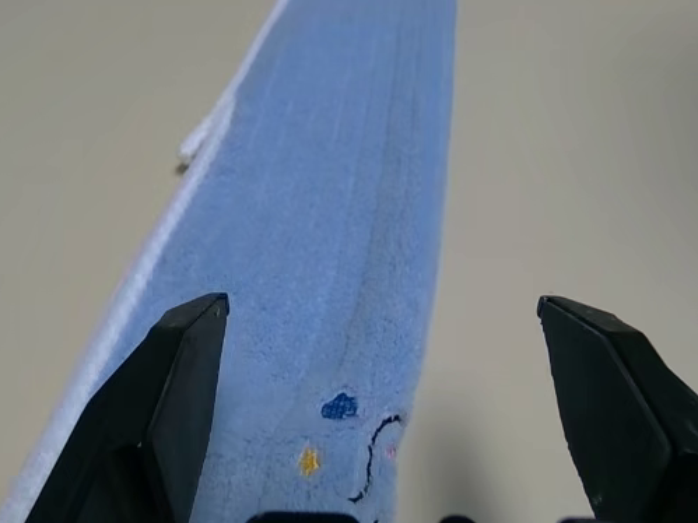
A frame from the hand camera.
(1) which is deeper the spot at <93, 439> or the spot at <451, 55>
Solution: the spot at <451, 55>
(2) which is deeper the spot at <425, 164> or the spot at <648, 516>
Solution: the spot at <425, 164>
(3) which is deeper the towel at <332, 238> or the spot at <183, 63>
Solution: the spot at <183, 63>
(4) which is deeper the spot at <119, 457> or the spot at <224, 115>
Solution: the spot at <224, 115>
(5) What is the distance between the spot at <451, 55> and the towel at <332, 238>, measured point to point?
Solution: roughly 14.2 centimetres
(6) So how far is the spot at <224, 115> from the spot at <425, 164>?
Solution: roughly 9.8 centimetres
